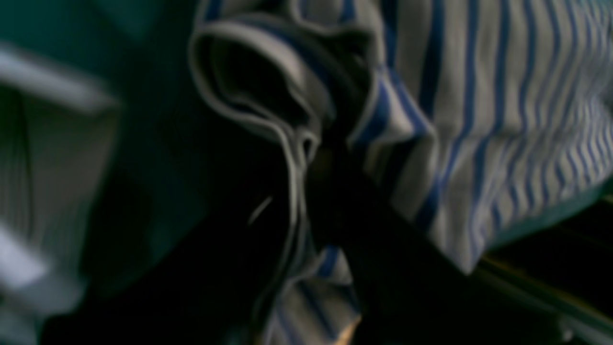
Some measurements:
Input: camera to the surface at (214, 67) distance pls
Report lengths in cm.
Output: Around 8.2 cm.
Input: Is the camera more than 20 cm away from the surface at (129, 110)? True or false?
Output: false
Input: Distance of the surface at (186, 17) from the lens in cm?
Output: It's roughly 7.8 cm from the lens.
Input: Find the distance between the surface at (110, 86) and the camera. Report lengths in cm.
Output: That's 7.6 cm.
